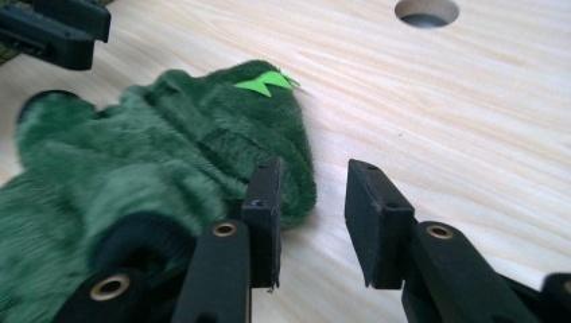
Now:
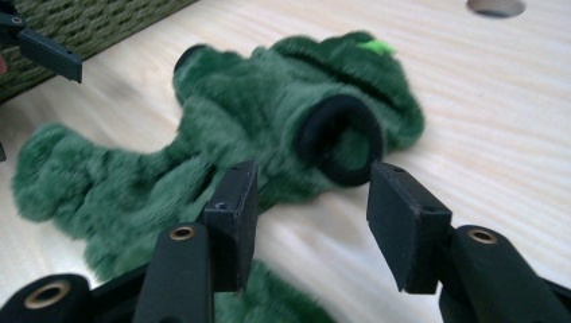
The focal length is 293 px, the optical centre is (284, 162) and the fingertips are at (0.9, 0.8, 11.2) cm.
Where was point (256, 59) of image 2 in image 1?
[110, 112]
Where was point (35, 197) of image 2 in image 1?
out of view
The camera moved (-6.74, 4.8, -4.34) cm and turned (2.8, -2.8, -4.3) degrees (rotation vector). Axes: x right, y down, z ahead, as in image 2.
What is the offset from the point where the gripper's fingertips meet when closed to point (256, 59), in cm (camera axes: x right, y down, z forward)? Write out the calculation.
In image 1: (110, 112)
Lens distortion: small
With the camera's turn undone = (110, 112) rotated by (-2.8, 2.8, 4.3) degrees = (134, 116)
Disparity in x = 134 - 256 = -122 px
Pixels from centre = 134 - 284 = -150 px
Depth = (focal length * move right - pixels from centre * move ahead) / disparity = (293 * (-6.74) - (-150) * (-4.34)) / (-122) = (-1974.82 - 651) / (-122) = -2625.82 / (-122) = 21.5 cm
Right of the camera = (x - centre x) * depth / focal length = (256 - 284) * 21.5 / 293 = -2.1 cm
Down from the camera = (y - centre y) * depth / focal length = (59 - 162) * 21.5 / 293 = -7.6 cm
From the fingertips = (right, down, depth) - fingertips = (-2.1, -7.6, 21.5) - (0.9, 0.8, 11.2) = (-3.0, -8.4, 10.3) cm
Between the fingers? no
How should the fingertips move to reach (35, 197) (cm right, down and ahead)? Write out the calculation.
In image 1: out of view, so can't triangulate
Depth ≈ 16.7 cm
Right of the camera = (x - centre x) * depth / focal length = (35 - 284) * 16.7 / 293 = -14.2 cm
Down from the camera = (y - centre y) * depth / focal length = (197 - 162) * 16.7 / 293 = 2.0 cm
From the fingertips = (right, down, depth) - fingertips = (-14.2, 2.0, 16.7) - (0.9, 0.8, 11.2) = (-15.1, 1.2, 5.5) cm
Between the fingers? no
